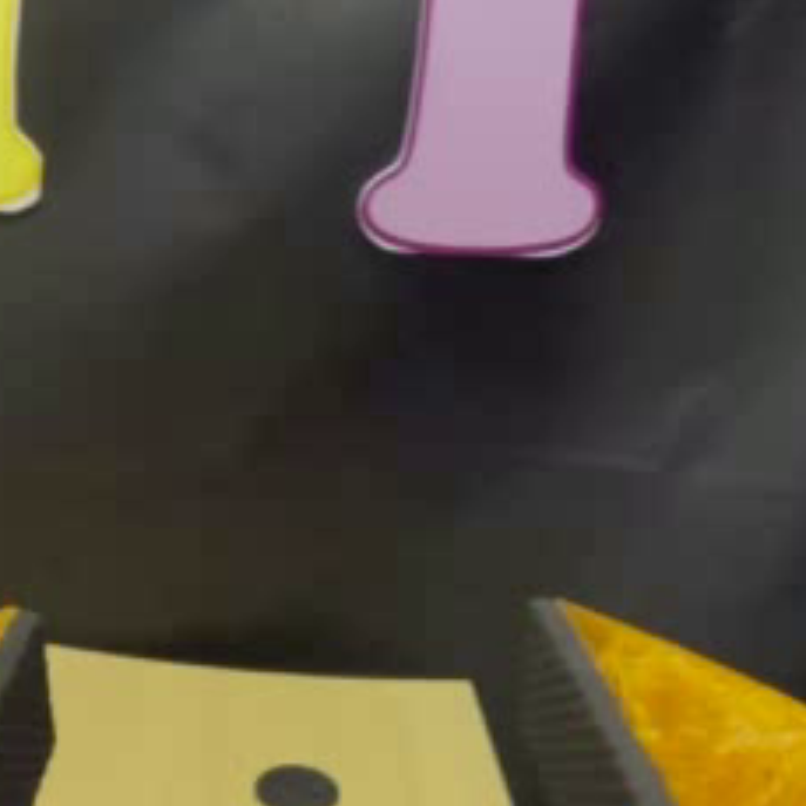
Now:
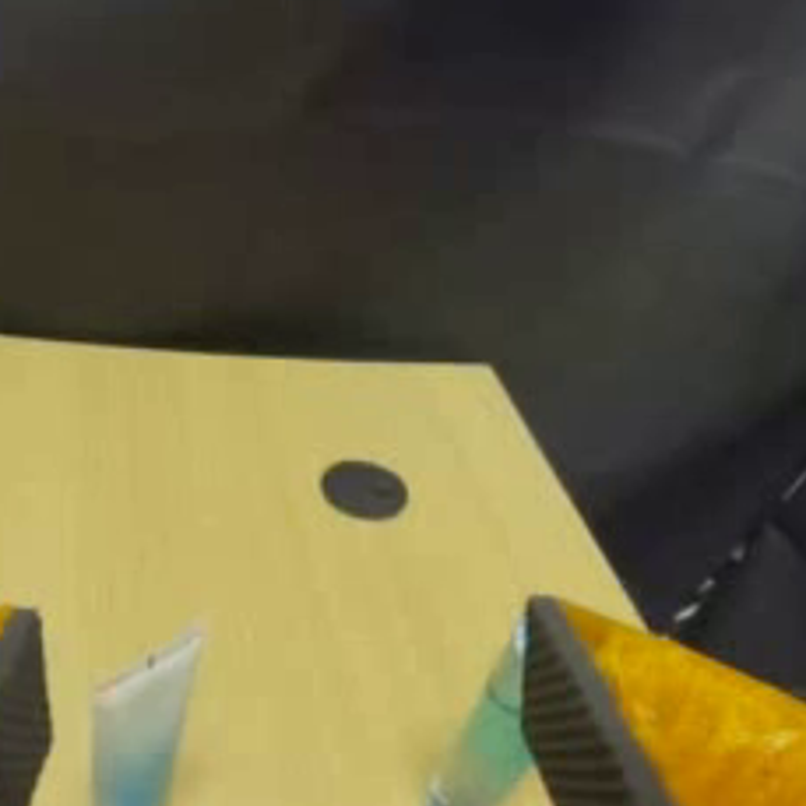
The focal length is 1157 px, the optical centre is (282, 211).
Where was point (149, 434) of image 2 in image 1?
[113, 740]
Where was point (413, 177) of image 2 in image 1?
[373, 508]
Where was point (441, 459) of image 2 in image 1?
[385, 766]
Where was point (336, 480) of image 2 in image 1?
[272, 782]
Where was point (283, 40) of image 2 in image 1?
[230, 384]
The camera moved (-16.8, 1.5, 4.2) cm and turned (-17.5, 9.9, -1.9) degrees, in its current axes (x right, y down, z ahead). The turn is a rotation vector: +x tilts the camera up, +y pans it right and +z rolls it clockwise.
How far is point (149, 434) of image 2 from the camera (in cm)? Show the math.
Same point in image 1: (113, 740)
Lens distortion: too large to triangulate
Estimated depth ≈ 72.1 cm
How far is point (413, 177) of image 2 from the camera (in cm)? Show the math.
Same point in image 1: (373, 508)
Lens distortion: too large to triangulate
Estimated depth ≈ 77.5 cm
